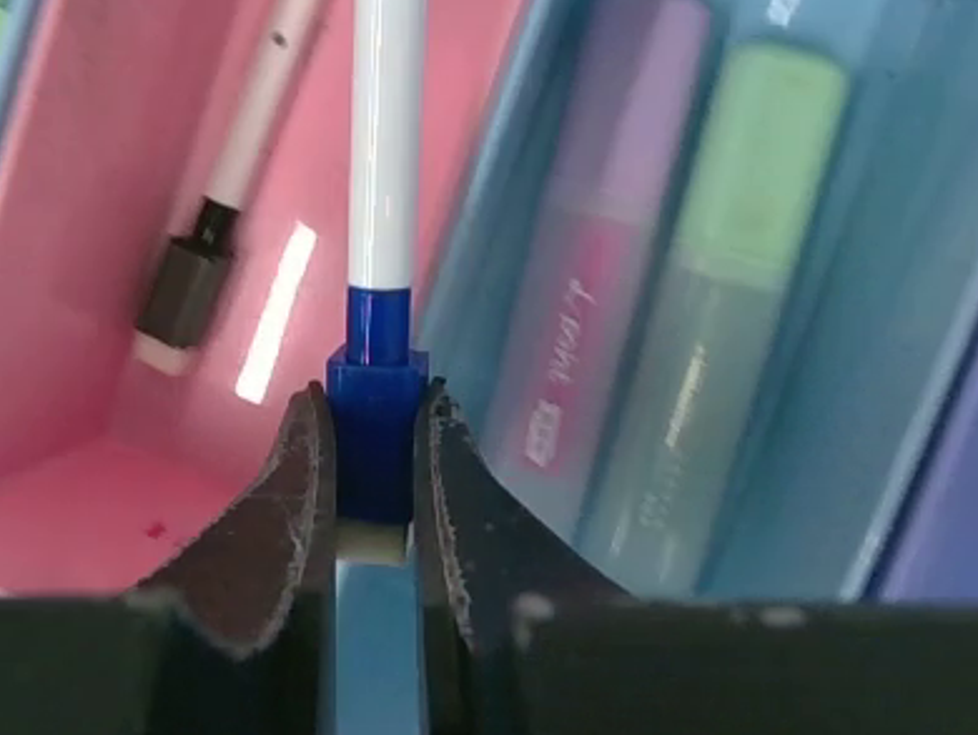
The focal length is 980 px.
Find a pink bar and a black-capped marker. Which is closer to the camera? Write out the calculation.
Pink bar: at (613, 227), depth ≈ 19.3 cm
Black-capped marker: at (254, 126), depth ≈ 21.9 cm
Depths: 19.3 < 21.9
Closer to the camera: pink bar
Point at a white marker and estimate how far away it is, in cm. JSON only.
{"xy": [394, 1], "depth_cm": 12.4}
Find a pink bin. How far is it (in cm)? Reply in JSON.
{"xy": [86, 427], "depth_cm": 22.9}
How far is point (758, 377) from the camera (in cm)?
19.3
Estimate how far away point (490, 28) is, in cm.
21.1
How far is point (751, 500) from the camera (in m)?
0.198
